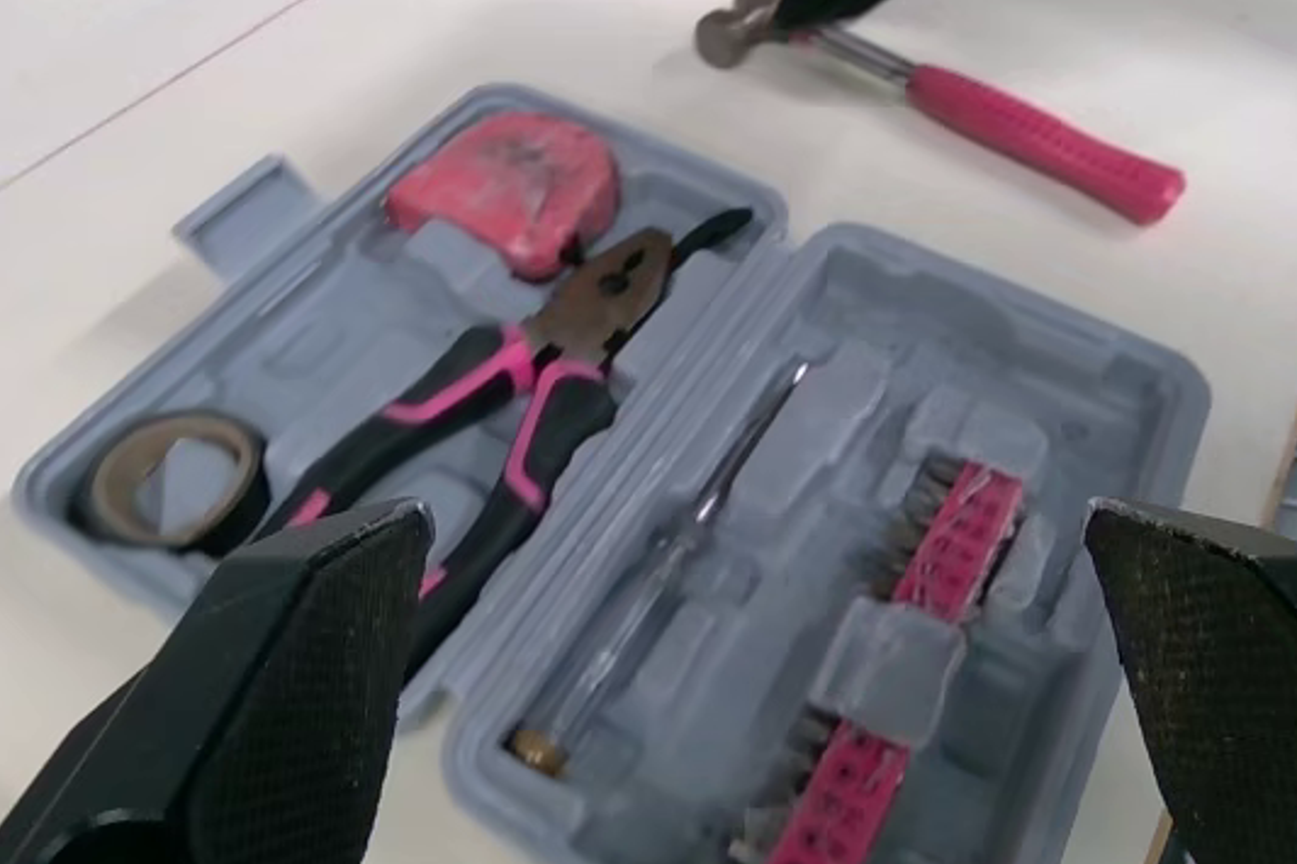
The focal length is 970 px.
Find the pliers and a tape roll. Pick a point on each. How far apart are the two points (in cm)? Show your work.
Pliers: at (556, 354), depth ≈ 26.6 cm
Tape roll: at (105, 505), depth ≈ 23.7 cm
Difference in the image plane ≈ 11.6 cm
Depth difference = 26.6 - 23.7 = 2.9 cm
Distance = √(difference in the image plane² + depth difference²) = √(11.6² + 2.9²) = 12.0 cm
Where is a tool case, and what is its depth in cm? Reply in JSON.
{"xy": [945, 361], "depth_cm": 27.2}
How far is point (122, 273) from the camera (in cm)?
29.6
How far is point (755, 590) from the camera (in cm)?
23.0
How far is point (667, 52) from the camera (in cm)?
36.8
